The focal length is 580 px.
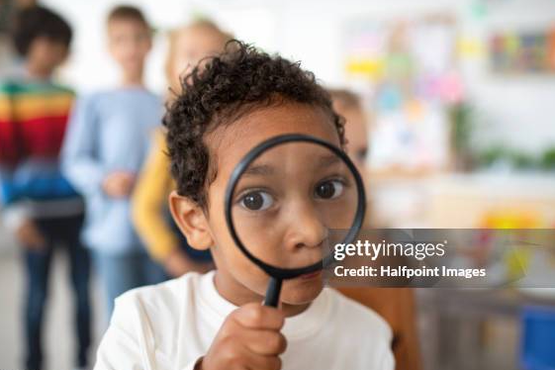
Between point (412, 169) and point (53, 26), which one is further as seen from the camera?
point (412, 169)

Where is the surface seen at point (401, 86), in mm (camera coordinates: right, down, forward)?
(1103, -878, 5169)

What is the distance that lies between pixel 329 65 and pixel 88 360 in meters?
3.70

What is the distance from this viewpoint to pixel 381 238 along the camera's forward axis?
1.82ft

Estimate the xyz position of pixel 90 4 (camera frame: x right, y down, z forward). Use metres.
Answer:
(-1.90, -1.83, 5.84)

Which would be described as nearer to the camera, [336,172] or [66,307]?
[336,172]

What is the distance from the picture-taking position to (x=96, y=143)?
205cm

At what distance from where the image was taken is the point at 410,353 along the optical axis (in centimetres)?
98

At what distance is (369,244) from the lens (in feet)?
1.80

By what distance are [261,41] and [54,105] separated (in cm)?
335

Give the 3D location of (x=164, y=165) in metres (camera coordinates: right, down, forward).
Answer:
(-0.30, -0.05, 1.54)

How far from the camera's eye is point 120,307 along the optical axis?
2.20 feet

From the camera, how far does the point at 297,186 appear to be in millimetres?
538

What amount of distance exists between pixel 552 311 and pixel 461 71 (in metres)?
3.54

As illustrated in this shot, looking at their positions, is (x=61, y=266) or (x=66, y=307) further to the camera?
(x=61, y=266)

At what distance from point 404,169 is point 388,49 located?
109 cm

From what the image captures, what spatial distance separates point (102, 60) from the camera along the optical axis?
5911 millimetres

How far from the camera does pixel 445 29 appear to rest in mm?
5035

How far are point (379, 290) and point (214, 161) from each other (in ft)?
1.50

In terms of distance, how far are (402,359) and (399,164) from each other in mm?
4428

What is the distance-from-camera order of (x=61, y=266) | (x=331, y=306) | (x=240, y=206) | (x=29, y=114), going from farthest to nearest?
1. (x=61, y=266)
2. (x=29, y=114)
3. (x=331, y=306)
4. (x=240, y=206)

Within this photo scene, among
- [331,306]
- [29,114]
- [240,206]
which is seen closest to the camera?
[240,206]

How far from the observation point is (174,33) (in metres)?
1.75
